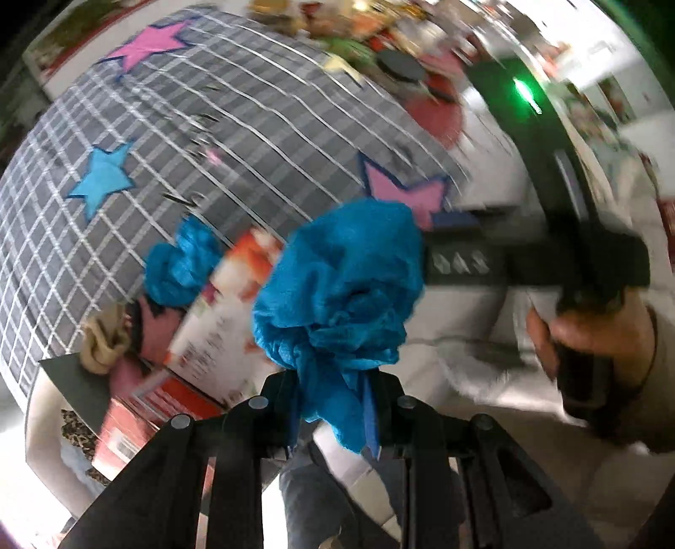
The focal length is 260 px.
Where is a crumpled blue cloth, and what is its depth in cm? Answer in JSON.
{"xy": [338, 287], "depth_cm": 7.6}
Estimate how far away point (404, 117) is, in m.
0.330
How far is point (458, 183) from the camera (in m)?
0.351
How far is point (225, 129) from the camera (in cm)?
26.5
